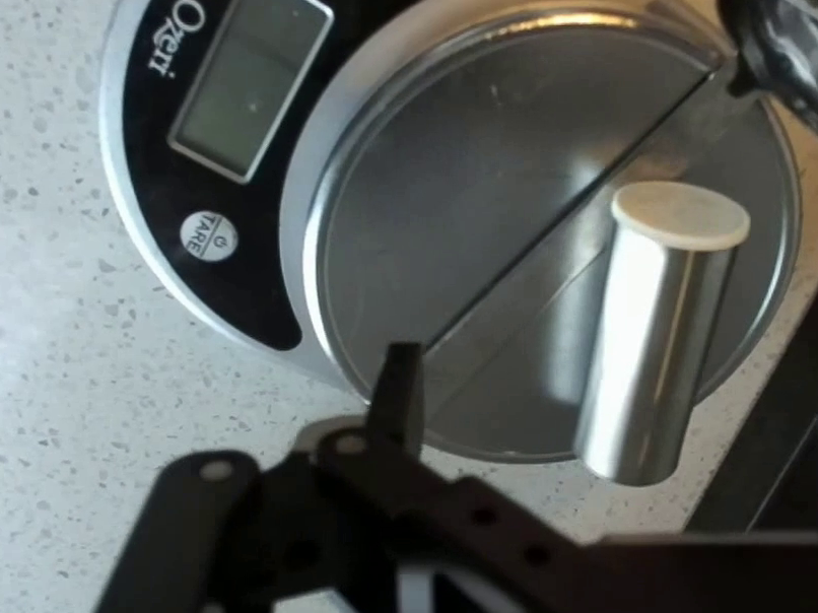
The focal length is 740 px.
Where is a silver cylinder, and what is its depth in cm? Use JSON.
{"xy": [680, 222], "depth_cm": 18.3}
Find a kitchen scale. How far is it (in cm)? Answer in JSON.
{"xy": [396, 90], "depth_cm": 18.5}
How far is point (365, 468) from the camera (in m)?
0.109
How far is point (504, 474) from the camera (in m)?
0.295
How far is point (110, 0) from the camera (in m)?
0.198
